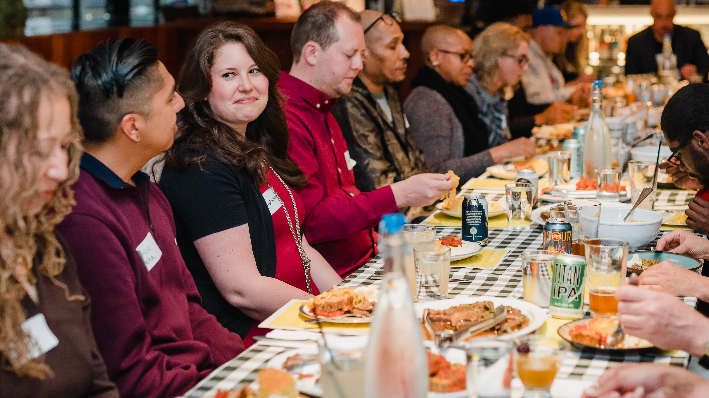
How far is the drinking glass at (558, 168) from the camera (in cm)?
296.3
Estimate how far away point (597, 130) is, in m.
3.127
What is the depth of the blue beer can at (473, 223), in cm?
218.4
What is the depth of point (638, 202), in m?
2.268
